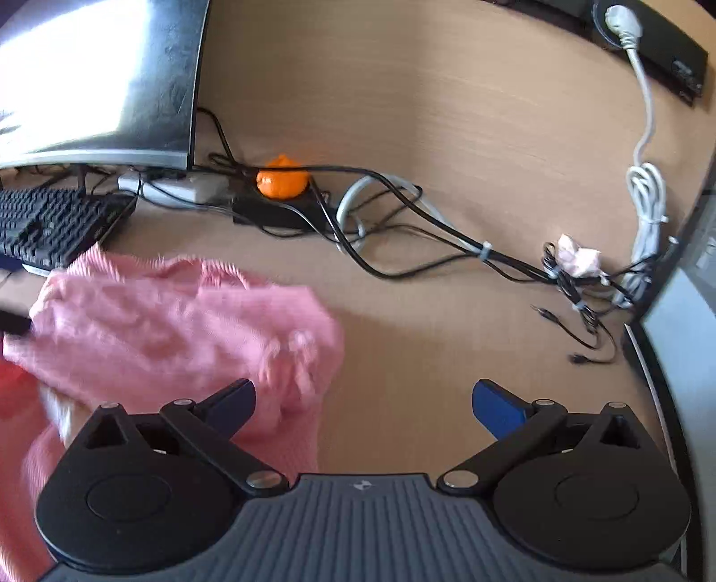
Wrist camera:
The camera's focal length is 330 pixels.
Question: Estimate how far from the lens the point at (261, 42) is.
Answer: It's 11.2 in away.

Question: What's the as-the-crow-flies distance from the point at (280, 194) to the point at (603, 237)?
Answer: Approximately 15.1 in.

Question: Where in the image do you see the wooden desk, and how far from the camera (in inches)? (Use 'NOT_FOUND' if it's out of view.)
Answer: (447, 112), 11.9 in

